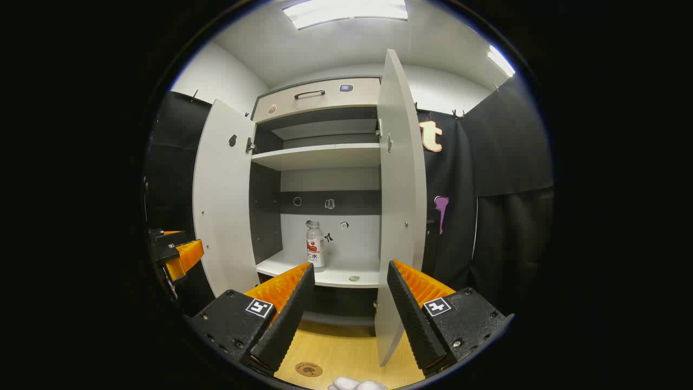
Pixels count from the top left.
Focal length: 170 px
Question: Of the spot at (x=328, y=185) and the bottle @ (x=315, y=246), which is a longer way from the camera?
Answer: spot at (x=328, y=185)

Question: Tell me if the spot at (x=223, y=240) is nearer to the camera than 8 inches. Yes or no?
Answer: no

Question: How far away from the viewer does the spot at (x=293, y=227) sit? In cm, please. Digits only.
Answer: 73.1

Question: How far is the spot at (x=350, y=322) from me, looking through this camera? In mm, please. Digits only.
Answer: 428

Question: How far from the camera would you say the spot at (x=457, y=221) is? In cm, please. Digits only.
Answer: 88.1

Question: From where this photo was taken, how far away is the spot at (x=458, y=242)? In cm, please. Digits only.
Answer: 88.2

